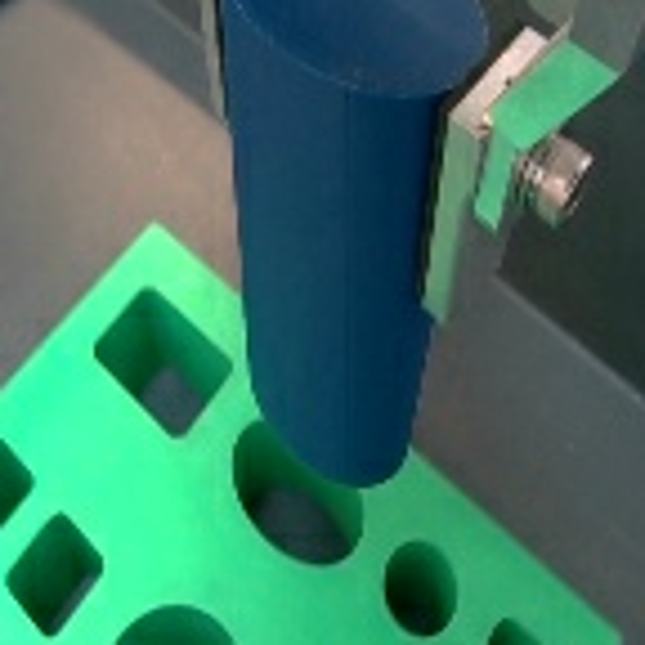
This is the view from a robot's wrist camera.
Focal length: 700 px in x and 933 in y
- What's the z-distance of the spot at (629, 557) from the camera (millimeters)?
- 310 mm.
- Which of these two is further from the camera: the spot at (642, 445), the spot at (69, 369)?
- The spot at (642, 445).
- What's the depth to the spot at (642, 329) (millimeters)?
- 330 mm.
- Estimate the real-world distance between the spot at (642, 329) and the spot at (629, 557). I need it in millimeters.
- 80 mm.
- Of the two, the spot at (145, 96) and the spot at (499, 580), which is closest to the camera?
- The spot at (499, 580).
